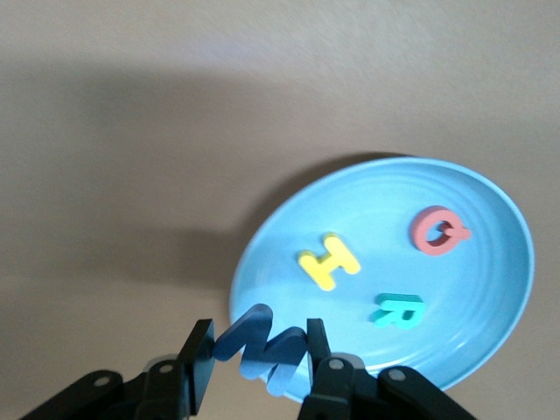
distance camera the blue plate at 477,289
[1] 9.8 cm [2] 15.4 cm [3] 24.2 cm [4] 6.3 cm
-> [3]
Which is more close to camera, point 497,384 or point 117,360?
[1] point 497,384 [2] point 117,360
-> [2]
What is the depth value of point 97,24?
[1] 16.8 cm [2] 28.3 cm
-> [1]
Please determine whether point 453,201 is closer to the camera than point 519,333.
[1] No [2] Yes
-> [2]
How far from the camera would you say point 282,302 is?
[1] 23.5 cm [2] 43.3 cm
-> [1]
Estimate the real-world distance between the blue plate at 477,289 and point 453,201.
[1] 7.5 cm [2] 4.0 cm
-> [1]
